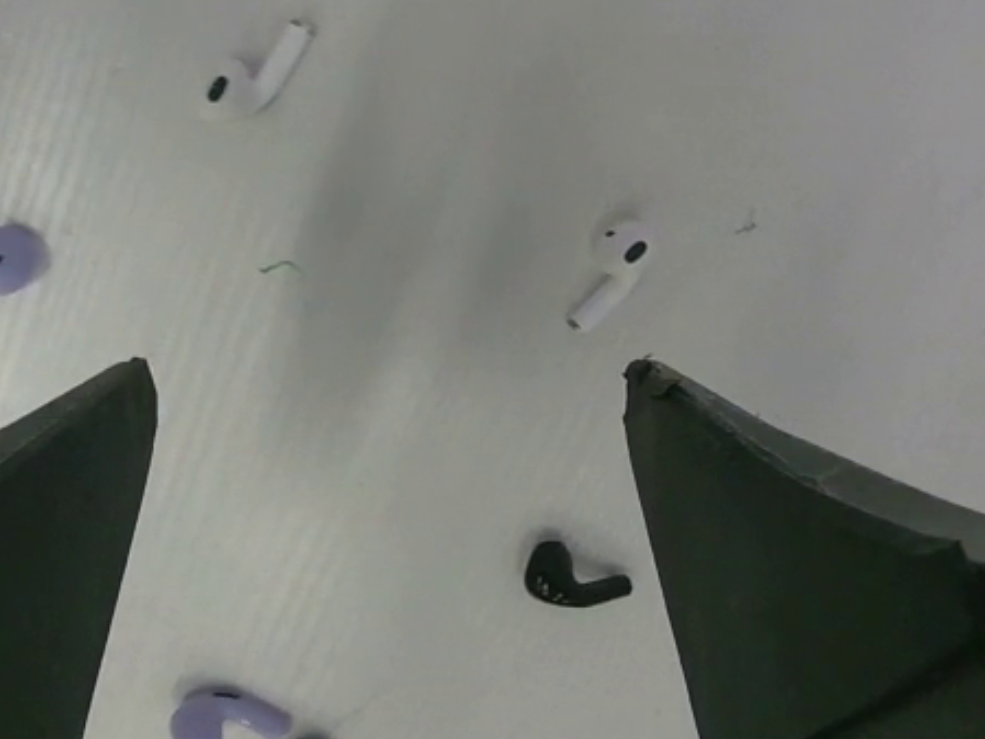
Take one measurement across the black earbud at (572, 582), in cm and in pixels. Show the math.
True size ≈ 2.4 cm
Edge pixels: (530, 560), (608, 601)
Size in pixels = √((608 − 530)² + (601 − 560)²) = 88 px
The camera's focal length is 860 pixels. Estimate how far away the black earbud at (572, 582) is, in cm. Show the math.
Distance = focal length × true size ÷ size in pixels = 860 × 2.4 ÷ 88 = 23.5 cm
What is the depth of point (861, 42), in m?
0.223
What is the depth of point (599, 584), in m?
0.236
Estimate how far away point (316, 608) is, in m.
0.237
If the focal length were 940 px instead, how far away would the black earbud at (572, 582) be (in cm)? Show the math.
Distance = focal length × true size ÷ size in pixels = 940 × 2.4 ÷ 88 = 25.6 cm
